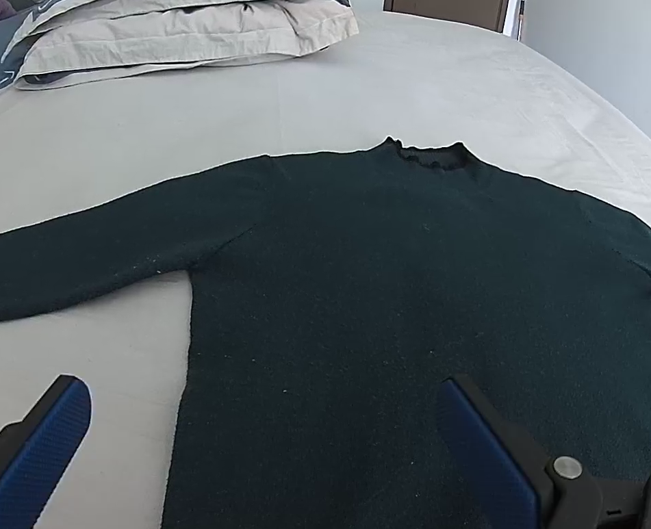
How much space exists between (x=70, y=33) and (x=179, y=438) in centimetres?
79.0

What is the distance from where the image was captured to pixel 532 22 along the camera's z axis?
2197 millimetres

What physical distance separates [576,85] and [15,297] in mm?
1250

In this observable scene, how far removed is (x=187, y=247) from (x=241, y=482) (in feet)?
0.643

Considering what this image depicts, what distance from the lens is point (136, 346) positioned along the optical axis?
26.7 cm

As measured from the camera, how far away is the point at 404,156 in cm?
49.0

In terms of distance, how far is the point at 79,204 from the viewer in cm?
37.7

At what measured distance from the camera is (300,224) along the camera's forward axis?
1.215 feet

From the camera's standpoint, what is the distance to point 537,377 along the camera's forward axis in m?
0.280

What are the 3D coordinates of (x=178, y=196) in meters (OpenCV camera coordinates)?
(-0.141, -0.066, 0.384)

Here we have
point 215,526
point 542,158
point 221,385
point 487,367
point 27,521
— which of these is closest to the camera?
point 27,521

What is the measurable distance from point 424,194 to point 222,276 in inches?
9.15

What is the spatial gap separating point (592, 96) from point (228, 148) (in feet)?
3.163

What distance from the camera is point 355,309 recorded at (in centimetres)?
30.9

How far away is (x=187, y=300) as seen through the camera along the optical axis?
11.92 inches

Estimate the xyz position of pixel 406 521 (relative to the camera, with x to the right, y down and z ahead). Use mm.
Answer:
(49, 141, 198)

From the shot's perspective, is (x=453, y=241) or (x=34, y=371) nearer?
(x=34, y=371)

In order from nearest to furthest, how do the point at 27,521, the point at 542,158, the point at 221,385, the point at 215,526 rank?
the point at 27,521 < the point at 215,526 < the point at 221,385 < the point at 542,158

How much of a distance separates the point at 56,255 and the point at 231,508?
0.846 feet

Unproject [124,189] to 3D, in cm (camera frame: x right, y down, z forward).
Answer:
(-21.1, -8.0, 40.2)

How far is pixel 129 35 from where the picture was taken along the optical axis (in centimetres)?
64.3

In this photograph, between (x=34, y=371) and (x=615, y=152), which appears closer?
(x=34, y=371)

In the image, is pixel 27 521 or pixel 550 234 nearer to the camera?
pixel 27 521
